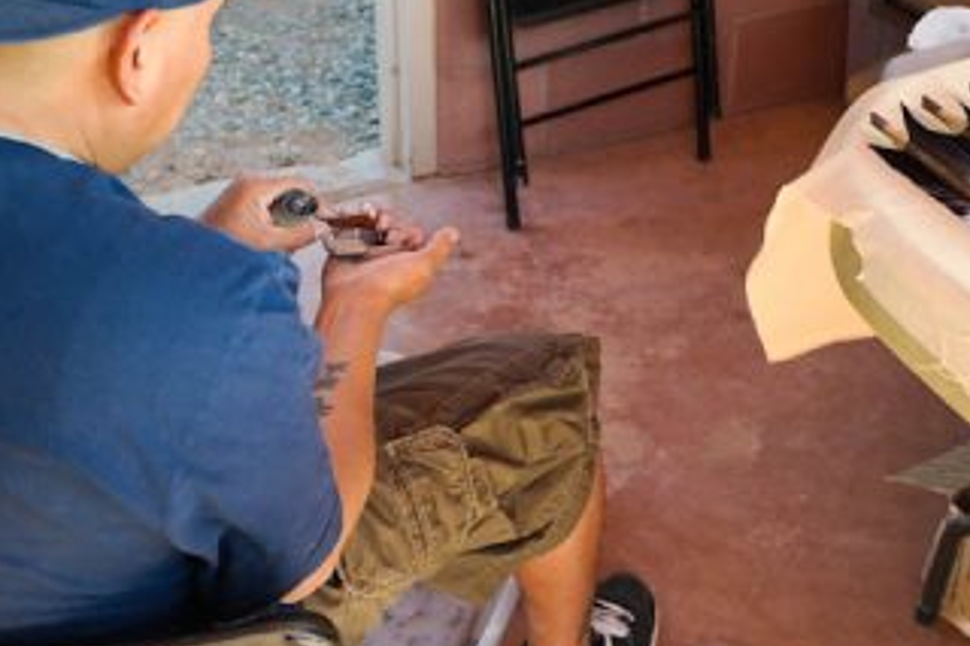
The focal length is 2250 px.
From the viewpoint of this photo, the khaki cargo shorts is 1.84 metres away.
